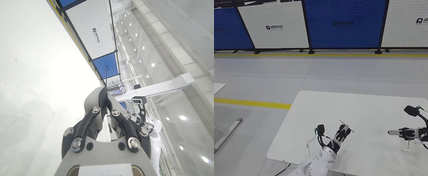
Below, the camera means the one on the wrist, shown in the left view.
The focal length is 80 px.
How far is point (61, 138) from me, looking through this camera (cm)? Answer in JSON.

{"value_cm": 17.9}

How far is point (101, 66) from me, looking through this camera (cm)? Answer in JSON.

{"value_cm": 309.1}

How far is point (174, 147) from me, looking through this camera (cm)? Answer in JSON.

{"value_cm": 379.5}

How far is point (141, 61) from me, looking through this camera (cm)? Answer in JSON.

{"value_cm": 584.9}

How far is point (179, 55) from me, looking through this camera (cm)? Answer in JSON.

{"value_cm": 350.0}

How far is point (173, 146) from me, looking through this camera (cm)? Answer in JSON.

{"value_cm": 386.3}

